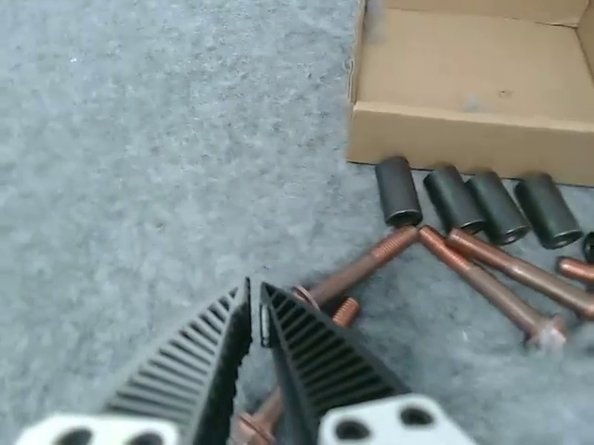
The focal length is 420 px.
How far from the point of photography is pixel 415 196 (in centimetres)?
18.9

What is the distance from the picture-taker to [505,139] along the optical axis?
0.19m

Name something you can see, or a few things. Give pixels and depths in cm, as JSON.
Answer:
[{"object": "grey mat", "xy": [140, 185], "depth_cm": 21.4}, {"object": "cardboard box", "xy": [464, 139], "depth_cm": 19.0}]

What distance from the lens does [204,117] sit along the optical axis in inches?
9.29

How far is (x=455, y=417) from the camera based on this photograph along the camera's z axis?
5.98 inches

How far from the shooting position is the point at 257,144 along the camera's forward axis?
22.4 centimetres

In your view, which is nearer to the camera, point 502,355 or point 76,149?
point 502,355

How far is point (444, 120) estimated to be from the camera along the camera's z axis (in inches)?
7.15

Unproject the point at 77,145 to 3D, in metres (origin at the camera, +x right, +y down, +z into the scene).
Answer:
(-0.119, -0.044, 0.230)

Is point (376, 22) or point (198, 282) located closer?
point (198, 282)

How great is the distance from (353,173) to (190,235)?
85mm

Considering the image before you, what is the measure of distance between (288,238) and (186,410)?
0.393 ft

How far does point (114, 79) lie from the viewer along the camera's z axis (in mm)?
255

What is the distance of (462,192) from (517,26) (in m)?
0.15

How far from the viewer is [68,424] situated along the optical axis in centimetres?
7.1

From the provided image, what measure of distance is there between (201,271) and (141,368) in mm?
100

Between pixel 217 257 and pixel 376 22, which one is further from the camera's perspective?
pixel 376 22

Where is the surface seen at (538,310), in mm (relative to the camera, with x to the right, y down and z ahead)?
(97, 33, 168)
